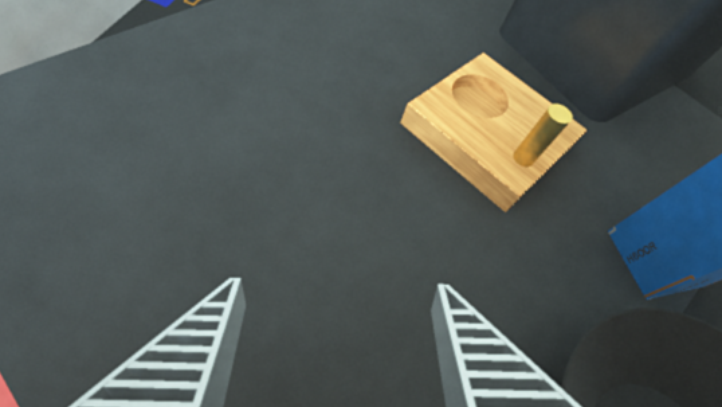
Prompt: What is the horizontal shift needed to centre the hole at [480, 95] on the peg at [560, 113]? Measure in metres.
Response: 0.056

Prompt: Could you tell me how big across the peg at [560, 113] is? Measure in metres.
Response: 0.014

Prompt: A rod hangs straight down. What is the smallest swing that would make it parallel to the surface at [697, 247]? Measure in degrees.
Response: 0

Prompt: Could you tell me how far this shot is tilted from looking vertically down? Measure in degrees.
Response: 34

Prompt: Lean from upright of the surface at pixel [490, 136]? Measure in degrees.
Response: 90

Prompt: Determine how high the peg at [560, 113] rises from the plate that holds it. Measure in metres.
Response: 0.039

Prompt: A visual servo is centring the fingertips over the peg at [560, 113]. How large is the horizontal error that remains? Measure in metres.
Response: 0.172

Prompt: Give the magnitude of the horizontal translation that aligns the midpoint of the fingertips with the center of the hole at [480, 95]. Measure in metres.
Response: 0.199

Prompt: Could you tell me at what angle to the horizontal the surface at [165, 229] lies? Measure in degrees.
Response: 0

